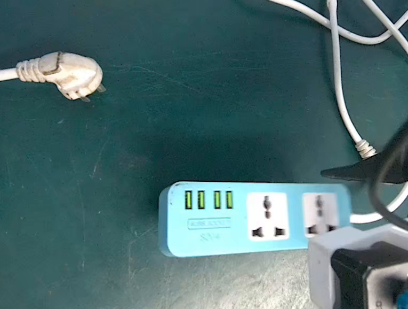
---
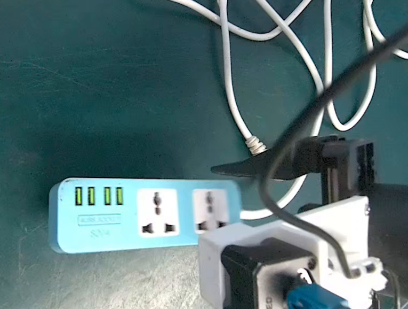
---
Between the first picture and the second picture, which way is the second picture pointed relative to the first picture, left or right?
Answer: Right.
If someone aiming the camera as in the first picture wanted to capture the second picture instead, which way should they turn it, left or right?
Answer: Right.
